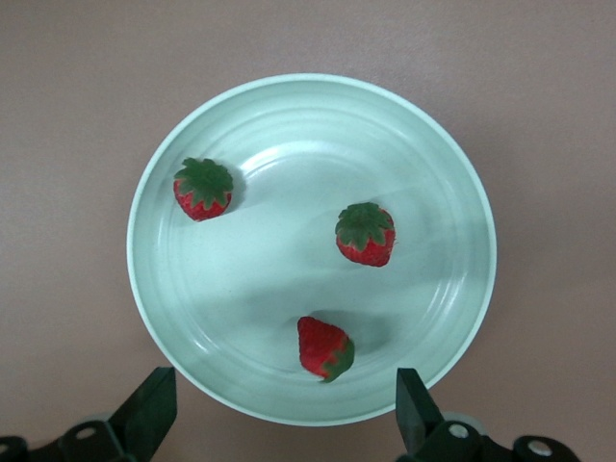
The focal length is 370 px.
- If someone pokes the right side of the small red strawberry at (x=204, y=183) from the camera's perspective, does it slide farther or closer with respect to the green leafy cap at (x=362, y=221)?
= farther
- To crop away whatever lies beyond the small red strawberry at (x=204, y=183), on the side opposite the green leafy cap at (x=362, y=221), which edge of the image would you trim, left or right?
= left
- Which would be harder to squeeze onto a nearly full shelf, the pale mint-green plate at (x=311, y=144) or the small red strawberry at (x=204, y=183)?
= the pale mint-green plate
